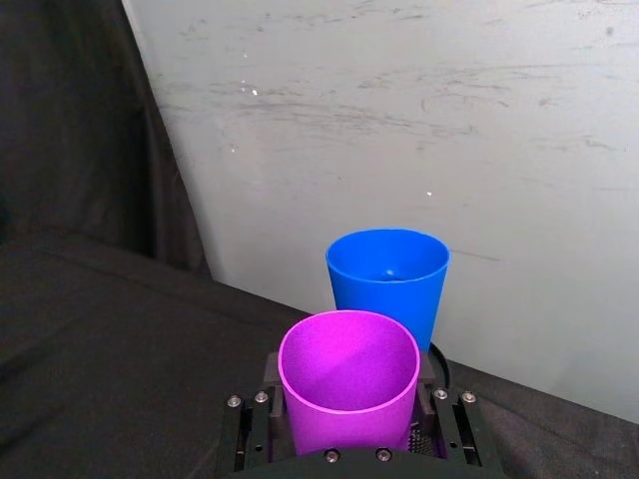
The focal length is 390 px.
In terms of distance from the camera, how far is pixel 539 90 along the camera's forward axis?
1.463 ft

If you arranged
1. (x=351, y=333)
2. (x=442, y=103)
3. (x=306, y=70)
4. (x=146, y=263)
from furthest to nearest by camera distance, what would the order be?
(x=306, y=70)
(x=146, y=263)
(x=442, y=103)
(x=351, y=333)

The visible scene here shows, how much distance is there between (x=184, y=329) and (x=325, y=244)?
375 millimetres

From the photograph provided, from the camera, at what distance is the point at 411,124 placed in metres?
0.551

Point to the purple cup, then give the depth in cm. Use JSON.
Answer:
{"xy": [348, 374], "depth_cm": 16.3}

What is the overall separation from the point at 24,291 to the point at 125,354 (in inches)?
9.35

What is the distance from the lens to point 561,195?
484 mm

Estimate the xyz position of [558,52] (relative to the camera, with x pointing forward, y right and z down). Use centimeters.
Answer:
(42.0, 25.8, -20.3)

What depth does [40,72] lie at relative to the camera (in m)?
0.648

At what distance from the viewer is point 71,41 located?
671 mm

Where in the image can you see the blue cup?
[388, 280]

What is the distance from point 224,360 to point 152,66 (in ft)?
2.214

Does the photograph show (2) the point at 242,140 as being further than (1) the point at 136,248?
No

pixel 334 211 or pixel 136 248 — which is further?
pixel 136 248

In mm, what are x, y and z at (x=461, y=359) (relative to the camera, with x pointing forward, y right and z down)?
(703, 257, 215)

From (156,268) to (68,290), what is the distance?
0.114 metres

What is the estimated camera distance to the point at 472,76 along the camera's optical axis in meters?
0.479

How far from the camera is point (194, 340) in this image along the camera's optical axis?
41.9cm

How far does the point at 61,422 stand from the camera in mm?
343
